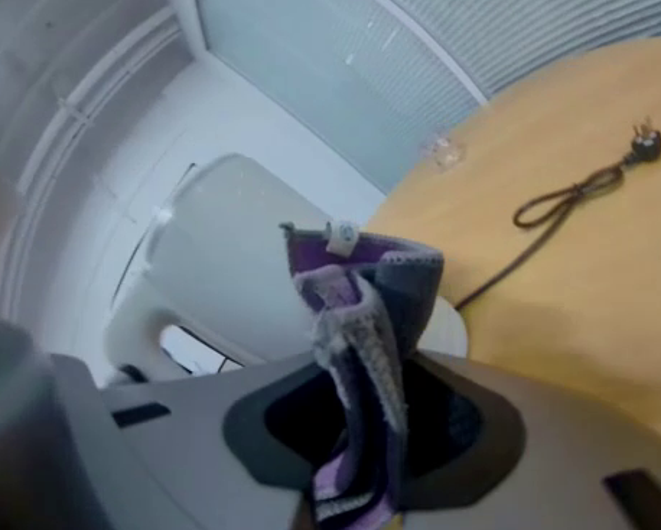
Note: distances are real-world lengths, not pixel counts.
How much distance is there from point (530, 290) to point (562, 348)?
0.211 ft

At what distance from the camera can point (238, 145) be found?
1.53m

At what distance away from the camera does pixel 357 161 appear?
4.712 feet

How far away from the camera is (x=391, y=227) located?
555 millimetres

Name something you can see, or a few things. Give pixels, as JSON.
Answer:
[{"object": "cloth", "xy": [360, 303]}]

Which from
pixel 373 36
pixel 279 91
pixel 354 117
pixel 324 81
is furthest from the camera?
pixel 279 91

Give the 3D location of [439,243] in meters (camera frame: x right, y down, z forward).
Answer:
(0.177, -0.033, 0.324)

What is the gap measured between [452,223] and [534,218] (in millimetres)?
149

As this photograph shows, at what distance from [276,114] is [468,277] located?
1.79 metres

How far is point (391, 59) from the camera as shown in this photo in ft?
1.92

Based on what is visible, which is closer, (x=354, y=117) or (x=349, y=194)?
(x=354, y=117)

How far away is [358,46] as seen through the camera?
0.61 meters

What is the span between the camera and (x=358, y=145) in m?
1.25

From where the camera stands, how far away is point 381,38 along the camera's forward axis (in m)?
0.53

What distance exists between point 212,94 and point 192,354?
6.519 feet

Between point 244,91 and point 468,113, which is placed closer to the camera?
point 468,113

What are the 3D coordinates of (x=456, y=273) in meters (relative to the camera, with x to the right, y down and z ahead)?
(0.163, 0.015, 0.254)

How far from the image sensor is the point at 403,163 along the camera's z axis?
1.13m
